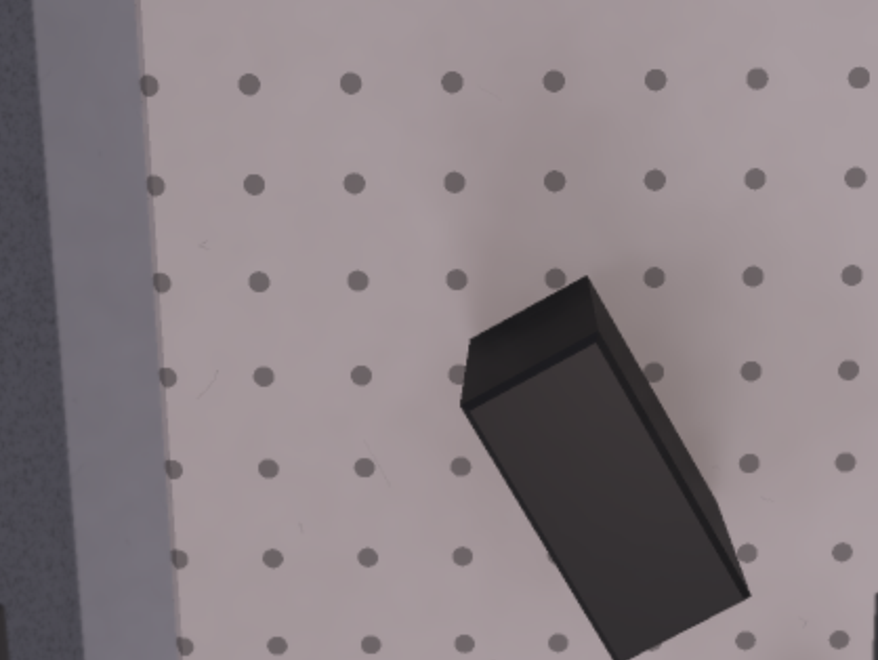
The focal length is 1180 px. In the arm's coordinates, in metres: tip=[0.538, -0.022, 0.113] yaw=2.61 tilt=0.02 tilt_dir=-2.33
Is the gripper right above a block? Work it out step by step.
Block: pixel (601, 471)
Going straight down, the gripper lands at: (488, 269)
Error right in the picture ~ 0.023 m
Error up in the picture ~ -0.029 m
Picture right, in the arm's axes = (cos(yaw), sin(yaw)) = (cos(2.61), sin(2.61)) = (-0.862, 0.507)
Picture up, in the arm's axes = (-sin(yaw), cos(yaw)) = (-0.507, -0.862)
Move = error right * picture right + error up * picture up = 0.023 * (-0.862, 0.507) + (-0.029) * (-0.507, -0.862) = (-0.005, 0.037) m
Target = tip + move = (0.538, -0.022) + (-0.005, 0.037) = (0.533, 0.015) m
Length of the move = sqrt((-0.005)**2 + 0.037**2) = 0.037 m
Lined up (within 0.02 m)? 0.037 >= 0.02, so no
